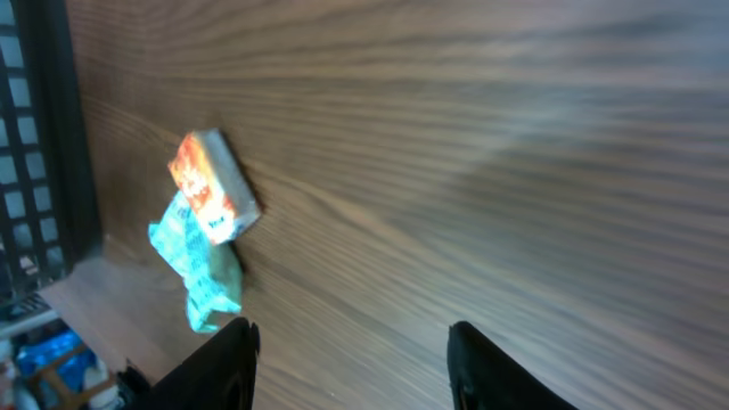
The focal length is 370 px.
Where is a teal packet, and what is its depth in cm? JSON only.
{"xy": [203, 262], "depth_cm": 29.2}
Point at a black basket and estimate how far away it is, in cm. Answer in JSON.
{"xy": [49, 215], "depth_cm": 39.8}
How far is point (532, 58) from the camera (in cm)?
16.0
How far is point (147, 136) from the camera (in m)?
0.345
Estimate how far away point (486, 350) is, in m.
0.076
